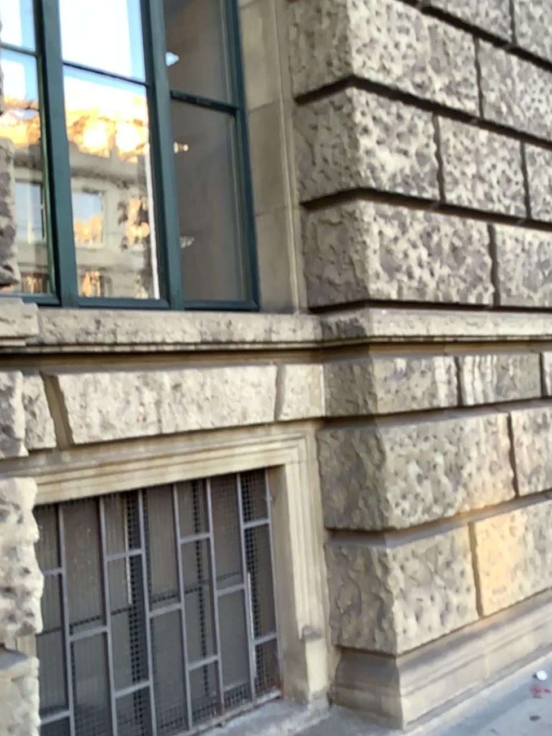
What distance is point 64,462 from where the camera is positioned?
3.07m

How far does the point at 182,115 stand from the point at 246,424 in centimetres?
194

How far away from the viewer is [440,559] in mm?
4170

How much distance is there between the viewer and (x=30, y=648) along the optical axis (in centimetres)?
261

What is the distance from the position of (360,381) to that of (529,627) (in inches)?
63.9

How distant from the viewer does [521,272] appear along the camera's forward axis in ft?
15.8

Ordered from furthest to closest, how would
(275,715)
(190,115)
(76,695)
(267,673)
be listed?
(190,115) > (267,673) > (275,715) > (76,695)

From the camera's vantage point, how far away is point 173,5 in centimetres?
467

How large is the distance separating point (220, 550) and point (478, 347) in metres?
1.67

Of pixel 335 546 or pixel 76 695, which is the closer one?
pixel 76 695

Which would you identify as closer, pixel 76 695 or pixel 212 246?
pixel 76 695

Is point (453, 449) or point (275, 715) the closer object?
point (275, 715)

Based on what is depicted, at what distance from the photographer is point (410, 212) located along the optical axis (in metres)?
4.18

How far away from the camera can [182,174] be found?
4857 mm

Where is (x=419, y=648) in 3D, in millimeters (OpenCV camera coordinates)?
(655, 1274, 4105)

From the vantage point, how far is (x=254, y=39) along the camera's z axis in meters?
4.19

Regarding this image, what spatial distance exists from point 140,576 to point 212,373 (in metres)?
0.84

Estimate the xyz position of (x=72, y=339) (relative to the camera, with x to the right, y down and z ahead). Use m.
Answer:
(-0.68, -0.10, 3.02)

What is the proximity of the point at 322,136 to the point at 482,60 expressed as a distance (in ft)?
4.38

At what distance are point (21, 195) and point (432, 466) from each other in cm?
232

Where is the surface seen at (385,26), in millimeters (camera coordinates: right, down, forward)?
(521, -1626, 4156)

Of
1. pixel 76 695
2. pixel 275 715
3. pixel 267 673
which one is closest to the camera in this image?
pixel 76 695

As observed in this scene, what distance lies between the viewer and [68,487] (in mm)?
3078
